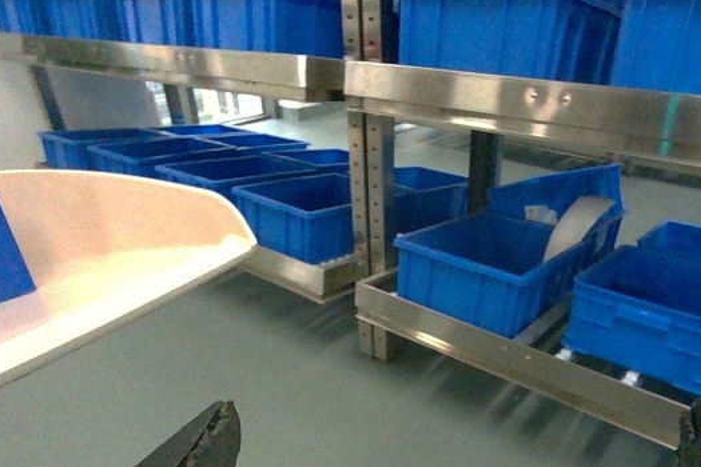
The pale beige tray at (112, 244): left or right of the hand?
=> Left, as far as I can tell.
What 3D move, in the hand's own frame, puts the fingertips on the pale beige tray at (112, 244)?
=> Shift 177 millimeters to the left, 54 millimeters down and 203 millimeters forward.
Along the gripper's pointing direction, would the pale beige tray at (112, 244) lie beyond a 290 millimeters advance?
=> No
